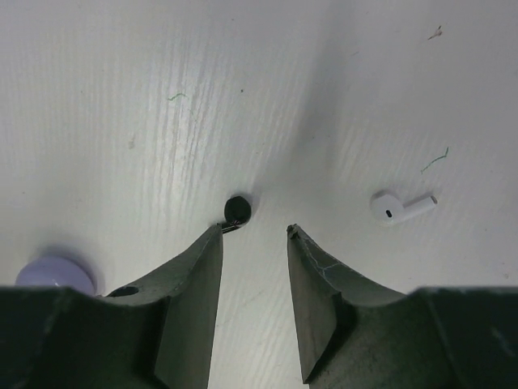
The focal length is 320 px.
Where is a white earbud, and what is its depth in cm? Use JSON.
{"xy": [396, 207], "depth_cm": 16.3}
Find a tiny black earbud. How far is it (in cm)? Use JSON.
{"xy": [236, 209], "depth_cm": 17.8}
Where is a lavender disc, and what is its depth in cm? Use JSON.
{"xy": [53, 275], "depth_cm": 19.4}
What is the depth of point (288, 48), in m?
0.148
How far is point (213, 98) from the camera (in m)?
0.160
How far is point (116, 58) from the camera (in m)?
0.158
